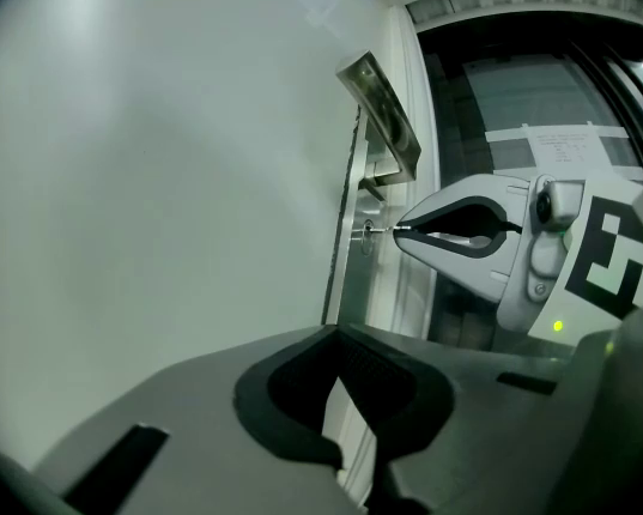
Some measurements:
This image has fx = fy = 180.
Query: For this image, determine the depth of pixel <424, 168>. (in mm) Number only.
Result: 247
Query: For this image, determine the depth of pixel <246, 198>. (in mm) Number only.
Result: 104
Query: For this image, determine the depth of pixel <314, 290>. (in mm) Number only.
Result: 153
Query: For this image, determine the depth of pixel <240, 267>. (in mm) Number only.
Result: 106
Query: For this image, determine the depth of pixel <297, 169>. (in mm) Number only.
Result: 129
